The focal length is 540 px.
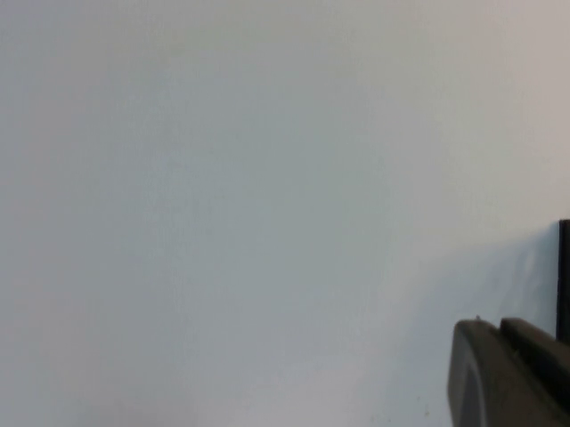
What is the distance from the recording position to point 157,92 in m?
0.485

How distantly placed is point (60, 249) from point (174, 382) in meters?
0.164

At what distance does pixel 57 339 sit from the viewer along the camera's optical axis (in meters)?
0.514

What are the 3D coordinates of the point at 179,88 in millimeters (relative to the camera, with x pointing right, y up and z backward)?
(-91, 118, -482)

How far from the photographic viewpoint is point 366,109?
0.462 m

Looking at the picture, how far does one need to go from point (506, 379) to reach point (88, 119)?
476 millimetres

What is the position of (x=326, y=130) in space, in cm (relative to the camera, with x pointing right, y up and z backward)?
(3.9, 7.9, -46.7)

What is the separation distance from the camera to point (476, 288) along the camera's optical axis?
0.459 metres

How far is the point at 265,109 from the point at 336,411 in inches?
10.87

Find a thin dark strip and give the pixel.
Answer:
[564,276]

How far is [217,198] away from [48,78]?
0.191 metres

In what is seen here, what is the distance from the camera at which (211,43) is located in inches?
18.76

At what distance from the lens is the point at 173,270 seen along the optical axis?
19.53 inches

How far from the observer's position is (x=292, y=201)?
475 mm

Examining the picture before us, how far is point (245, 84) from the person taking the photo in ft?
1.557
